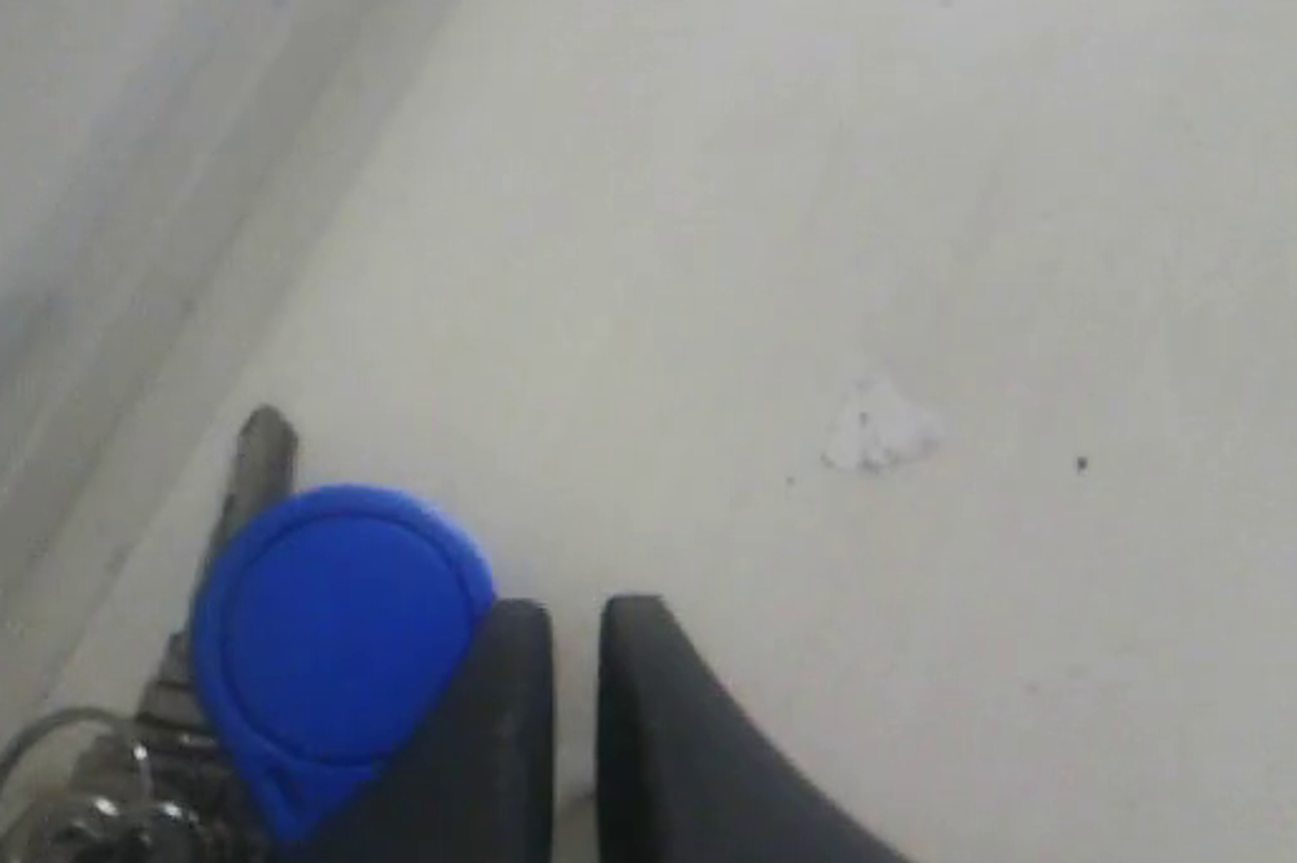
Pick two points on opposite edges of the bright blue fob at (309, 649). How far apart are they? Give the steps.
Real size ≈ 3.2 cm
Opposite edges: (218, 741), (443, 516)
Size in the image = √((443 − 218)² + (741 − 516)²) = 318 px
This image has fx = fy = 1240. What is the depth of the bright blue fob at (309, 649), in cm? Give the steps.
Depth = focal length × real size / size in the image = 1240 × 3.2 / 318 = 12.5 cm
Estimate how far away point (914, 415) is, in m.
0.134
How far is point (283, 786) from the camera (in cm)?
12.5
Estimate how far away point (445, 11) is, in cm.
14.7
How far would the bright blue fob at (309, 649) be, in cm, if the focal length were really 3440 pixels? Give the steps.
Depth = focal length × real size / size in the image = 3440 × 3.2 / 318 = 34.6 cm
